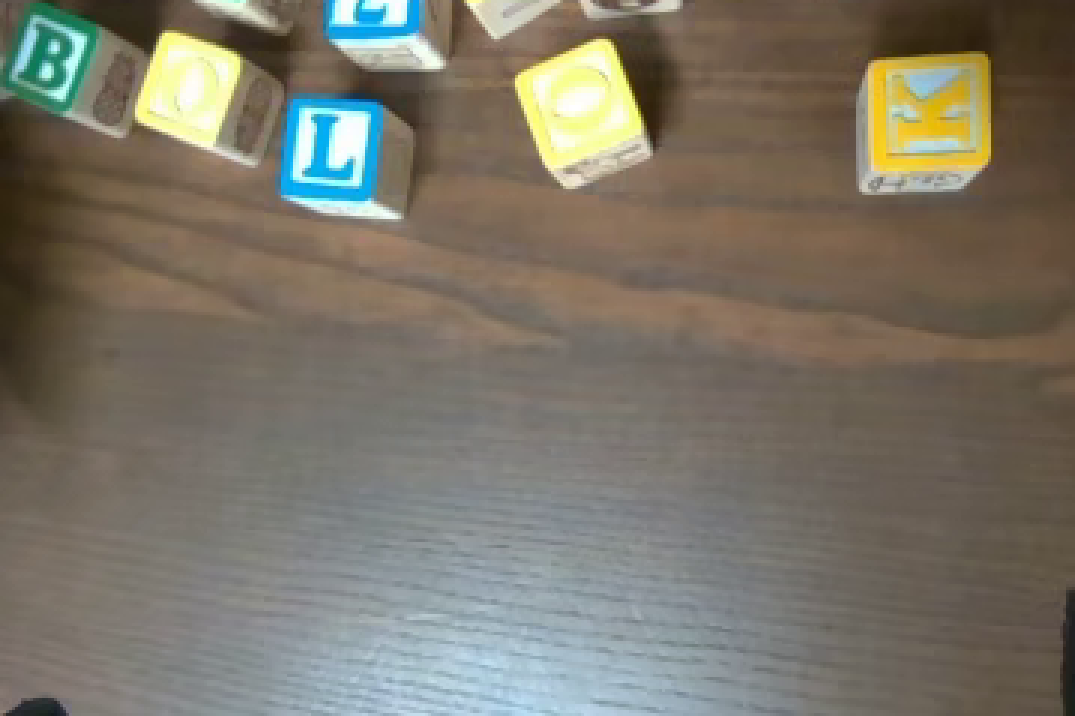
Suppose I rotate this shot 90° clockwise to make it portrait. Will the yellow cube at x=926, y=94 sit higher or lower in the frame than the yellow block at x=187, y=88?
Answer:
Lower
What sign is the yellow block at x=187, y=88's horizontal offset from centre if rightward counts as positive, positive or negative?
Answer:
Negative
